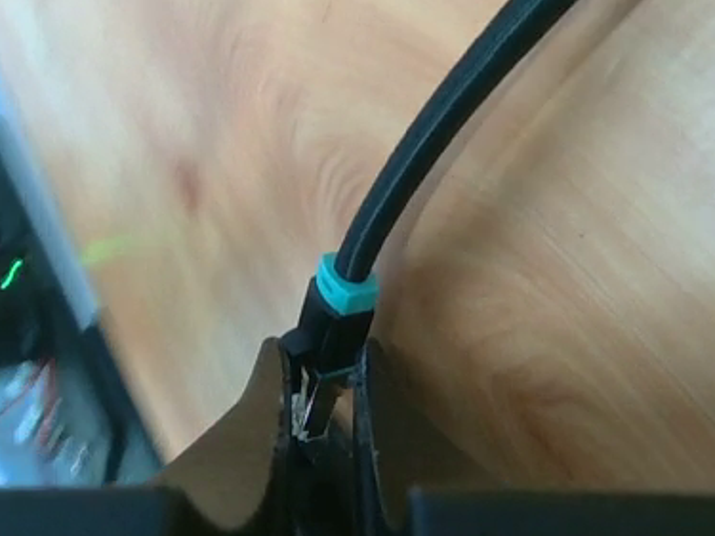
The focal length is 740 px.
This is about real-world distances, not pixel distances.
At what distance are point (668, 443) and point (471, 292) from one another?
0.125 feet

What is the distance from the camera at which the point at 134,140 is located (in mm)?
234

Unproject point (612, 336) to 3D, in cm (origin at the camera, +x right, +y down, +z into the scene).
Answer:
(3.5, 0.9, 10.2)

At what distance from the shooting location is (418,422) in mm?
102

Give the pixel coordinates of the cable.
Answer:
[536, 21]

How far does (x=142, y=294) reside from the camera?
0.850ft

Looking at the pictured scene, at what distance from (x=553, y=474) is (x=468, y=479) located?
0.131 feet

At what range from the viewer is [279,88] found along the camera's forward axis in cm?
15.7

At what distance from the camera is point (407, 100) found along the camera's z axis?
0.126 metres

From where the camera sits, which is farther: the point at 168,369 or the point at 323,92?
the point at 168,369

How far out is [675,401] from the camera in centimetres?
9.6

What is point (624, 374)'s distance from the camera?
0.102 m

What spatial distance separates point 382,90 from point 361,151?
13mm

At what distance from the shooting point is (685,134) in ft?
0.287

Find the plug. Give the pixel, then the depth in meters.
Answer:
(319, 348), 0.134 meters

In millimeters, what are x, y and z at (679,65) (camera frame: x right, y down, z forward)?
(37, -23, 86)

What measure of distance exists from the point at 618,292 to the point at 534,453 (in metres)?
0.033

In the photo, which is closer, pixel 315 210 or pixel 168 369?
pixel 315 210

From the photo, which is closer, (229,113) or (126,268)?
(229,113)
